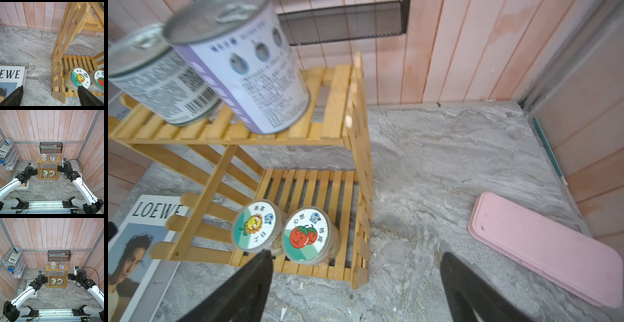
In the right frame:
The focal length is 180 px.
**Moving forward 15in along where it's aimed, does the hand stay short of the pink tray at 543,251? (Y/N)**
N

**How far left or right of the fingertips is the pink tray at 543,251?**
Approximately 319mm to the right.

